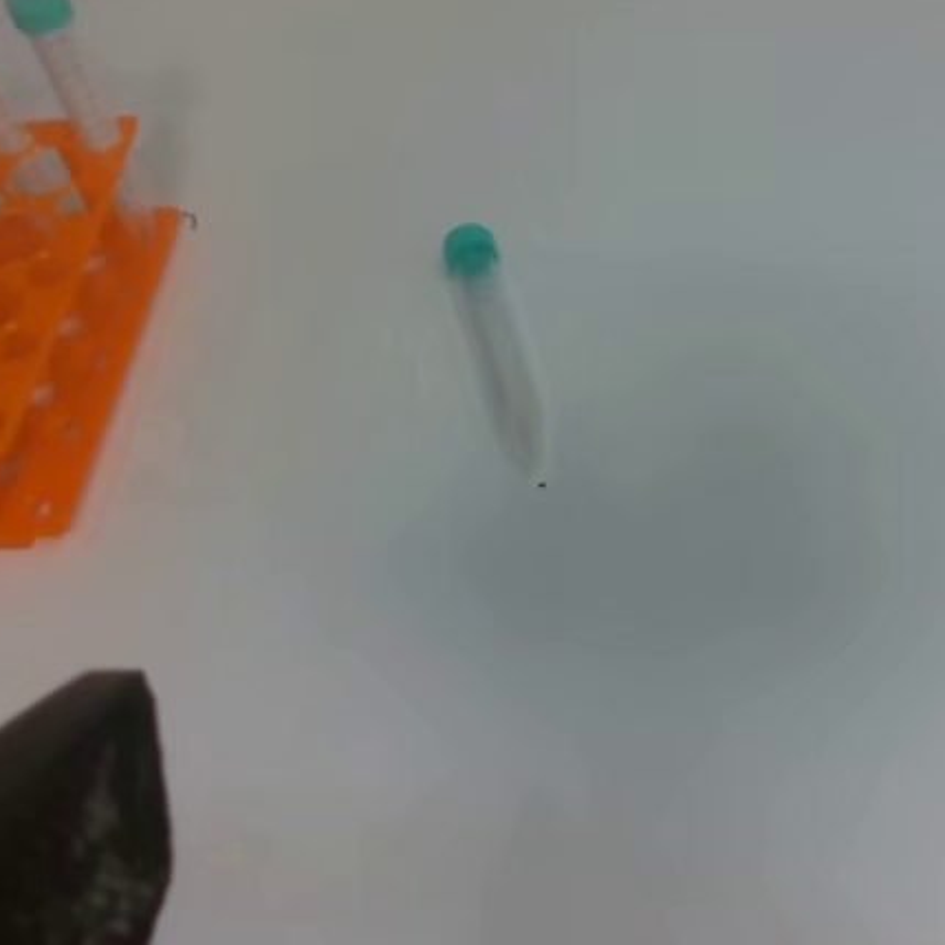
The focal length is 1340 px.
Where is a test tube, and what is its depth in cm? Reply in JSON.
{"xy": [470, 250], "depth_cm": 52.0}
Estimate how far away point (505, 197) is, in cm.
57.3
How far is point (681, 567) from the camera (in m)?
0.445
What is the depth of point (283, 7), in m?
0.676
